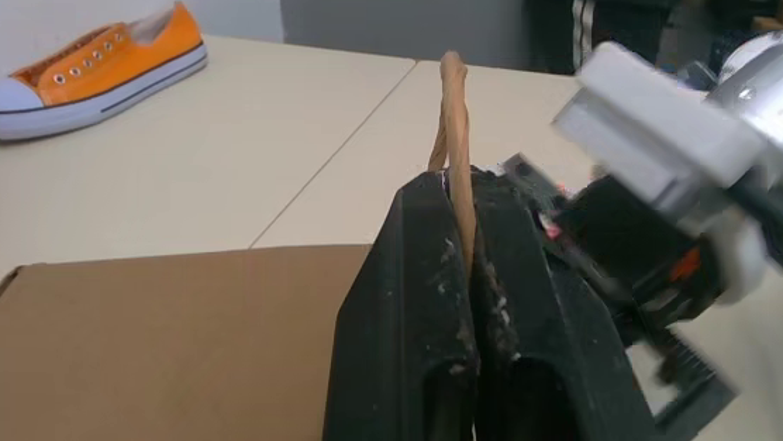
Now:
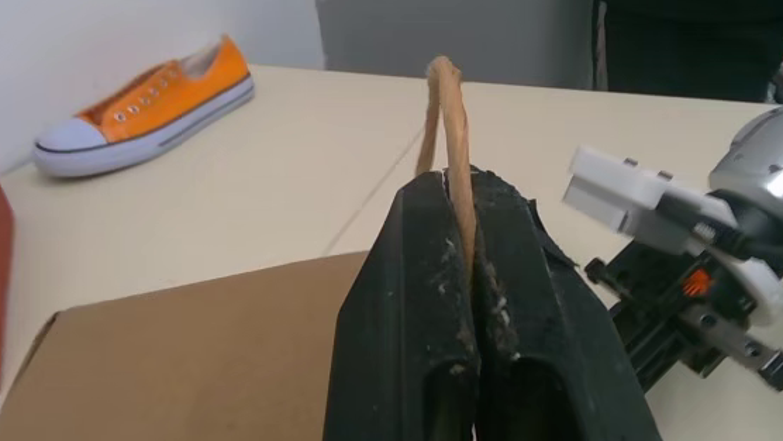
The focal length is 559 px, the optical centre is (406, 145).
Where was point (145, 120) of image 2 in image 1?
[88, 84]
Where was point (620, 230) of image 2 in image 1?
moved
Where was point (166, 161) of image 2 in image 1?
[110, 128]
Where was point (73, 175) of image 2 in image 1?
[7, 138]
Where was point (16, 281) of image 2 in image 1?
out of view
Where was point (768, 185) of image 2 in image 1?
moved
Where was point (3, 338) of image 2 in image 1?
out of view
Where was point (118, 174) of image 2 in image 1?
[57, 139]
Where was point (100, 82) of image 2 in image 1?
[40, 42]
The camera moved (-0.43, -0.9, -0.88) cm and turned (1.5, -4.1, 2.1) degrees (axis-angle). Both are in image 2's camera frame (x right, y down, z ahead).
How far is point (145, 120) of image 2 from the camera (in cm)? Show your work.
Match in image 1: (88, 84)
Lens distortion: small
Without the rotation = (88, 84) rotated by (-1.5, 4.1, -2.1) degrees = (138, 111)
Parallax in y = 111 - 120 = -9 px, too small to triangulate
Depth ≈ 56.1 cm
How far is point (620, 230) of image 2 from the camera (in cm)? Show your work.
Match in image 1: it moved, so can't triangulate
Depth ≈ 21.0 cm
